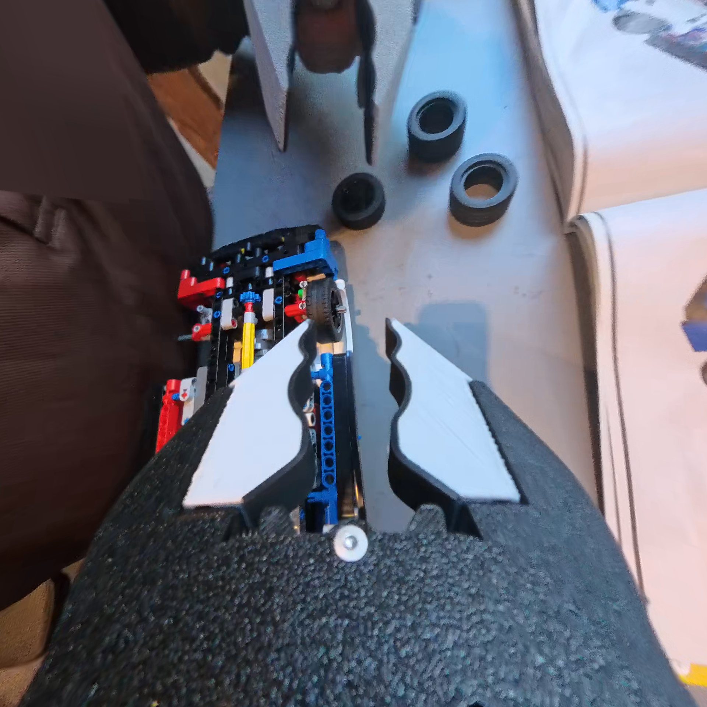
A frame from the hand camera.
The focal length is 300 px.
depth from camera for pixel (266, 369)
I need it in metres.

About 0.101 m

Judging from the image, how far is pixel (490, 506) from pixel (647, 509), in metres?

About 0.176 m

Determine whether pixel (647, 509) is located at a distance greater than 0.09 m from the camera.

Yes

